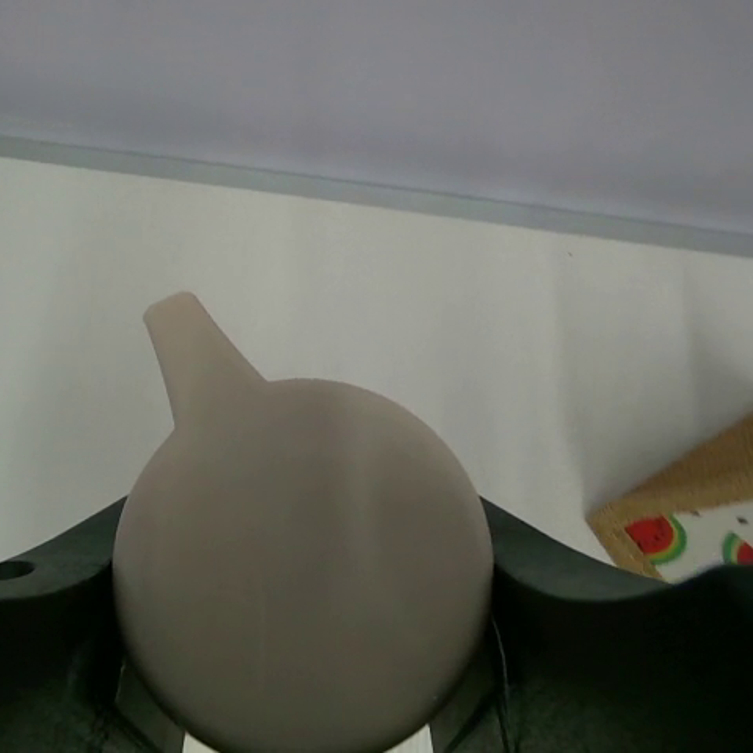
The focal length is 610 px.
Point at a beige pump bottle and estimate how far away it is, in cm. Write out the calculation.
Location: (305, 542)
Opposite edges: (124, 511), (491, 559)
Size in the image = √((491 − 124)² + (559 − 511)²) = 370 px
Actual size ≈ 4.8 cm
Depth = focal length × actual size ÷ size in the image = 610 × 4.8 ÷ 370 = 7.9 cm
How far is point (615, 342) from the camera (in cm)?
32.8
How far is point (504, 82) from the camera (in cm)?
29.0
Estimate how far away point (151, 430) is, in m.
0.29
